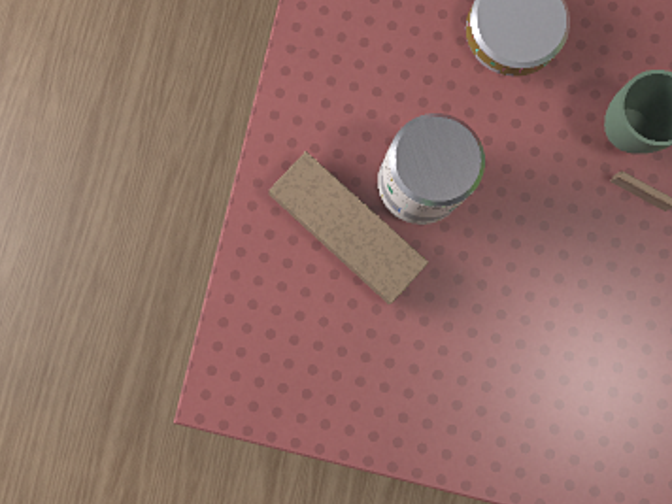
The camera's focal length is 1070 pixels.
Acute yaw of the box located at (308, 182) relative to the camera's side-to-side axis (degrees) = 43°
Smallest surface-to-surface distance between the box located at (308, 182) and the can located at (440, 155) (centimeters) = 1.4 cm
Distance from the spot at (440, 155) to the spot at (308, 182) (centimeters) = 12.9 cm
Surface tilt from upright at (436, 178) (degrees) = 90°
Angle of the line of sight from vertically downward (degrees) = 6°
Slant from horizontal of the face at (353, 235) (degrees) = 0°
